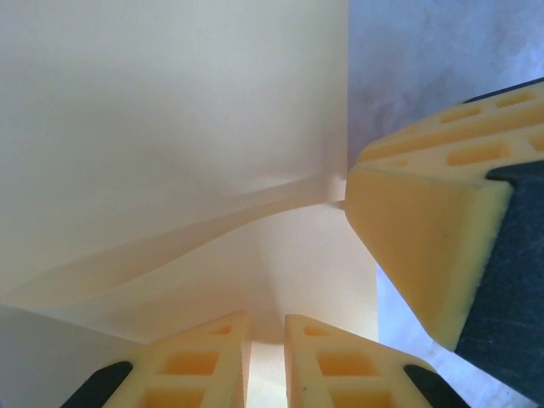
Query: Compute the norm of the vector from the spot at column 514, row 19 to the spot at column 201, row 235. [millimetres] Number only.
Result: 151
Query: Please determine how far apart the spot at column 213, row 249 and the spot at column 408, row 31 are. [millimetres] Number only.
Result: 89
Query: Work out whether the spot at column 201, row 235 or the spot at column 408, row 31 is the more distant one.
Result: spot at column 408, row 31
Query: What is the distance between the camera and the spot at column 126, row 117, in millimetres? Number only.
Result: 66
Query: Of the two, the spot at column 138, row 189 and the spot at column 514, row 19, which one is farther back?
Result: spot at column 514, row 19
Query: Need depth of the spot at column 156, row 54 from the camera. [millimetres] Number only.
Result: 66
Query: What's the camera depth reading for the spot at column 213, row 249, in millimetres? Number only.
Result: 84
